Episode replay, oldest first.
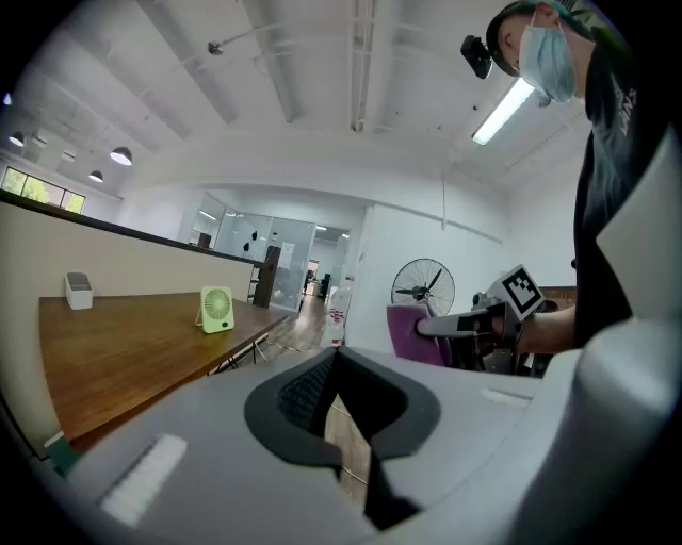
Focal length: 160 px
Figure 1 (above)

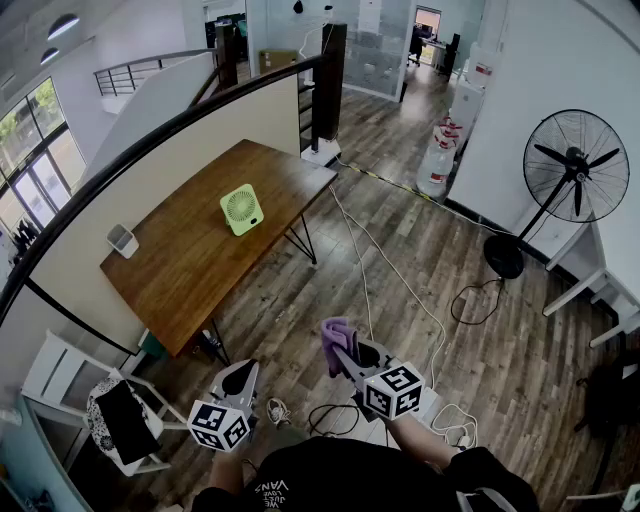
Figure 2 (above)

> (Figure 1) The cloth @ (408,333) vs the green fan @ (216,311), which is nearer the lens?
the cloth
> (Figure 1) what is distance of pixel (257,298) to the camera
192 cm
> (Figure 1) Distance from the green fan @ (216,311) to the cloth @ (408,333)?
62 cm
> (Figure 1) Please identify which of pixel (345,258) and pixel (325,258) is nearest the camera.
pixel (345,258)
